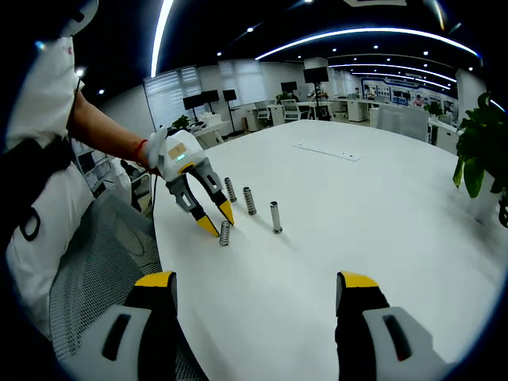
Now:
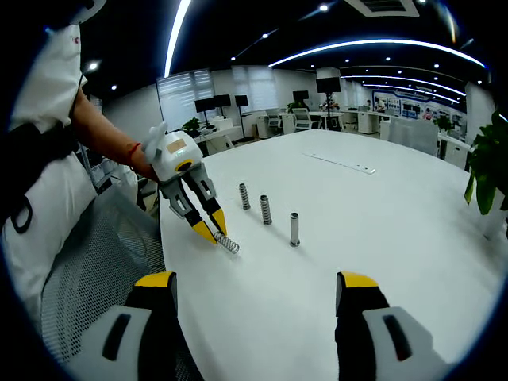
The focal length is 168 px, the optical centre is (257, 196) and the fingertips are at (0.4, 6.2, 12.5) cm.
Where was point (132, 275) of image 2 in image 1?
[131, 274]
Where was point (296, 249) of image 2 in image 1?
[282, 239]
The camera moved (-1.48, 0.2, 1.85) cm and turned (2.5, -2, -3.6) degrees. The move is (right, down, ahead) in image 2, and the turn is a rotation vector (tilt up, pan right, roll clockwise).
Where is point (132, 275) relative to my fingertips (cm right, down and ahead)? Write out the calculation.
Same point in image 1: (131, 274)
Lens distortion: too large to triangulate
Estimated depth: about 20.8 cm
Right of the camera: about -21.7 cm
Down from the camera: about 13.7 cm
Offset = (right, down, depth) - fingertips = (-21.7, 13.7, 20.8) - (0.4, 6.2, 12.5) = (-22.1, 7.5, 8.3) cm
Between the fingers? no
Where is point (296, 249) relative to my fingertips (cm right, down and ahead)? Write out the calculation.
Same point in image 1: (282, 239)
Lens distortion: too large to triangulate
Estimated depth: about 25.2 cm
Right of the camera: about 6.2 cm
Down from the camera: about 8.4 cm
Offset = (right, down, depth) - fingertips = (6.2, 8.4, 25.2) - (0.4, 6.2, 12.5) = (5.8, 2.2, 12.7) cm
Between the fingers? no
